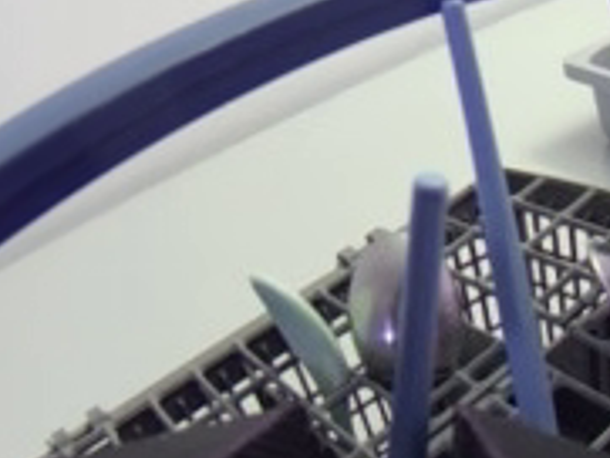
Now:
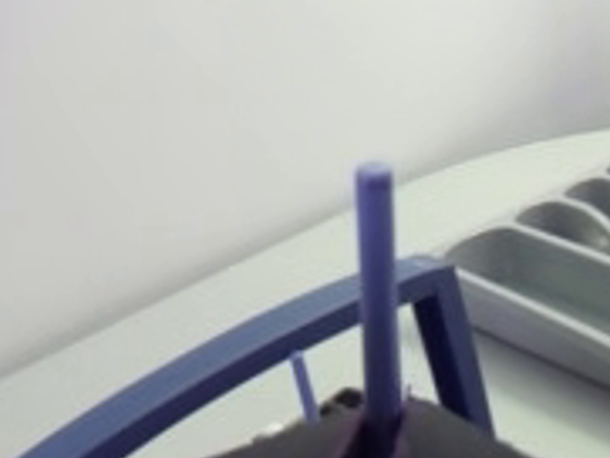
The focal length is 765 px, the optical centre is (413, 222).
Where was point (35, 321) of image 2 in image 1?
hidden
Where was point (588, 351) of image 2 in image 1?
out of view
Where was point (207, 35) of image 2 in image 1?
out of view
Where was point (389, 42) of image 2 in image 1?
out of view
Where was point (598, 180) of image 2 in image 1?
out of view
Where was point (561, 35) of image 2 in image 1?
out of view
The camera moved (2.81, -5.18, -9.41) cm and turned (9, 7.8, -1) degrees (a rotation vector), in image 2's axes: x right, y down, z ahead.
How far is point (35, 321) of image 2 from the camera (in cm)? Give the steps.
Same point in image 1: hidden, so can't triangulate
Depth by eye ≈ 64.8 cm
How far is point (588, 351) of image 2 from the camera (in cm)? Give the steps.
Same point in image 1: out of view, so can't triangulate
Depth by eye ≈ 48.3 cm
